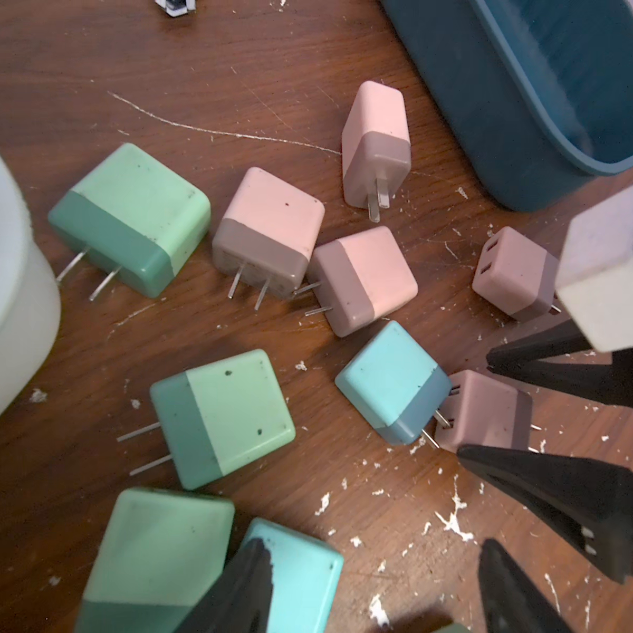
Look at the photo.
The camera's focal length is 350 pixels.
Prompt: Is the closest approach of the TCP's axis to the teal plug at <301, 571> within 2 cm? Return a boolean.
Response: false

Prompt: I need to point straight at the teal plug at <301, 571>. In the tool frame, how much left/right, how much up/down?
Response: 2.6 cm to the left, 4.7 cm down

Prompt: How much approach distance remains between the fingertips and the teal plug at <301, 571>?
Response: 2.4 cm

